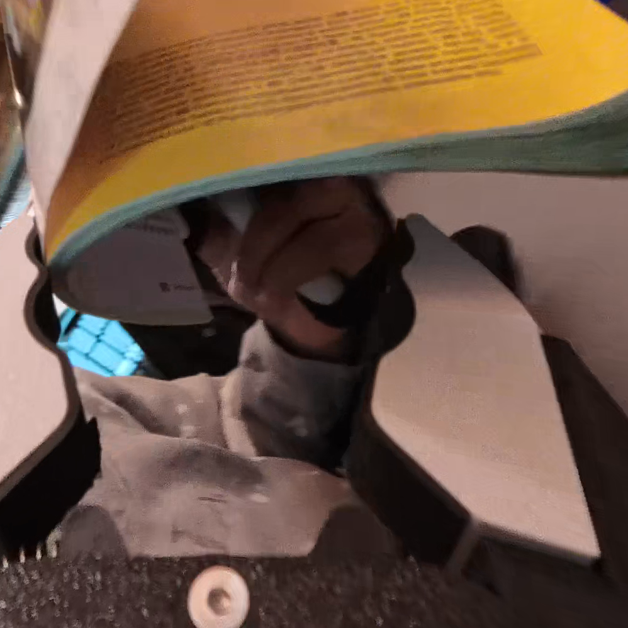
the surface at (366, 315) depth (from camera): 23 cm.
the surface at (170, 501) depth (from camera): 27 cm.
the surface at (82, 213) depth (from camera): 9 cm.
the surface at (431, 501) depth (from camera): 7 cm.
